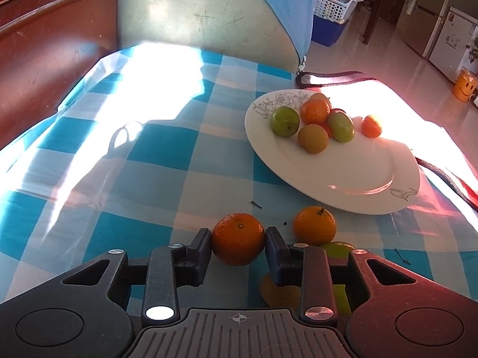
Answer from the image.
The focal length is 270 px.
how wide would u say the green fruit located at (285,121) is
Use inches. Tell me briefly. Around 1.2 inches across.
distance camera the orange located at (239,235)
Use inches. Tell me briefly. 5.2 inches, roughly.
